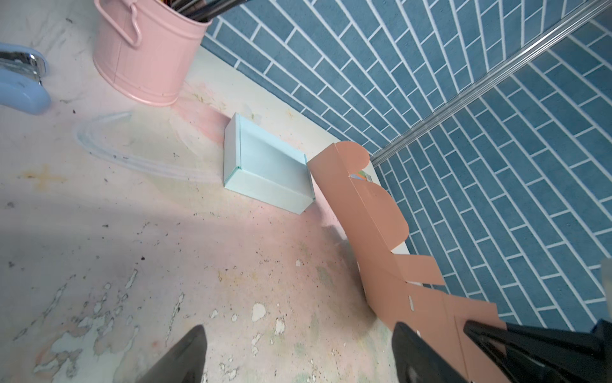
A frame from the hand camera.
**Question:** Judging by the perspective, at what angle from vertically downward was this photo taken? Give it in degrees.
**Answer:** about 58 degrees

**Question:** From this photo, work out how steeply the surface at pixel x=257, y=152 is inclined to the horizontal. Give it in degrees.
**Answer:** about 0 degrees

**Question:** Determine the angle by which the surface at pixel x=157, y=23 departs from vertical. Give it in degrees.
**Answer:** about 2 degrees

